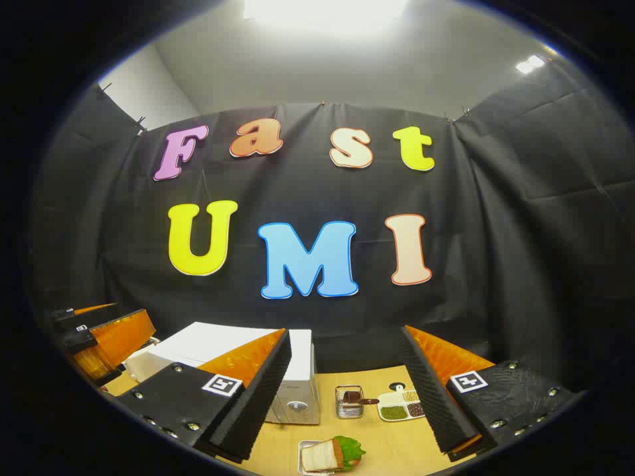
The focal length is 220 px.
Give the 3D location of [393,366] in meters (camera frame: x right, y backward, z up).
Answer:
(0.292, -0.668, -0.592)

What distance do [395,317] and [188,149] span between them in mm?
1173

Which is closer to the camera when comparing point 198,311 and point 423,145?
point 198,311

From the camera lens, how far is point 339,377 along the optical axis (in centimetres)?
63.1

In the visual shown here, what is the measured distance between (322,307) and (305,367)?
33.9 cm

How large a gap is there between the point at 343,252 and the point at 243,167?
1.708ft

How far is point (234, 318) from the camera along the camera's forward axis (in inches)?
26.27

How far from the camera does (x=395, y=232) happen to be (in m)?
0.764

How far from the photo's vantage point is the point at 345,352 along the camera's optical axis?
685 millimetres

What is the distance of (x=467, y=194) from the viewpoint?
75.0cm

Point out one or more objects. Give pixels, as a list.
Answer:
- small tray (302,459)

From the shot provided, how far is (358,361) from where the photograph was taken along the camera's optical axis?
678mm

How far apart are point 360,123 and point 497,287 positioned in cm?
100.2

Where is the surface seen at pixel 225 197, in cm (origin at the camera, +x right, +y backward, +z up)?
(-33.7, -71.2, 16.7)

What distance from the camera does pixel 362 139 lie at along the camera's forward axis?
32.18 inches

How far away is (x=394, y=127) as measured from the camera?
0.846 metres

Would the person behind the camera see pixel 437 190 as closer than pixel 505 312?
No

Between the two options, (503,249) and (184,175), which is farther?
(184,175)
